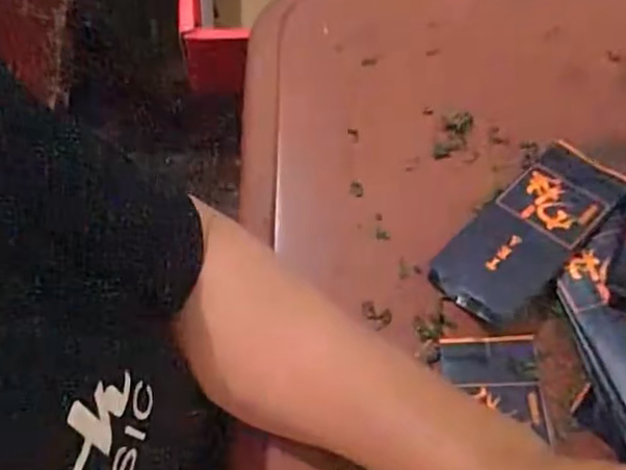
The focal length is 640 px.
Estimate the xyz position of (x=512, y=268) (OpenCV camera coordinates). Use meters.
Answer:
(0.114, 0.019, 0.369)

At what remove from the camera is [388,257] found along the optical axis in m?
0.39

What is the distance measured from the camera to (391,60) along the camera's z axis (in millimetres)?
435

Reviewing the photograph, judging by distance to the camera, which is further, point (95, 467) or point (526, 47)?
point (526, 47)

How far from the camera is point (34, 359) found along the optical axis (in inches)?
13.26

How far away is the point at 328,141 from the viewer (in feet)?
1.36

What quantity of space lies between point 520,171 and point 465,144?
0.124 feet

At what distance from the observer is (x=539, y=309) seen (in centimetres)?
36.6

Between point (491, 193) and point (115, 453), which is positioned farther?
point (491, 193)

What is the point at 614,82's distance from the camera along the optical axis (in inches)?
17.54

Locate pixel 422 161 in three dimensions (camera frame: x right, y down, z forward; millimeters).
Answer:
(70, -47, 409)

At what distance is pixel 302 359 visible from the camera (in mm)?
316

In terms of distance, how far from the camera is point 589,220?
0.38m

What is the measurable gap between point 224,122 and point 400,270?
5.86 inches

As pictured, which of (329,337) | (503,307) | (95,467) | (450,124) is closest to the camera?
(95,467)

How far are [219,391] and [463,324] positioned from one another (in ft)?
0.46

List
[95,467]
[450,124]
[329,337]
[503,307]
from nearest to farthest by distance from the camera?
[95,467]
[329,337]
[503,307]
[450,124]

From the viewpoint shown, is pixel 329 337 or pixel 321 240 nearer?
pixel 329 337

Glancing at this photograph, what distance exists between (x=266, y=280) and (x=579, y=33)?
0.946 feet

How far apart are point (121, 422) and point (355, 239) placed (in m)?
0.19

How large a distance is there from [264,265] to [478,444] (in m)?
0.13

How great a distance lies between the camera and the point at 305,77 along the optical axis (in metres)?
0.43

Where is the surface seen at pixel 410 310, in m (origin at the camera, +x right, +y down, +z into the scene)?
(0.056, 0.044, 0.372)
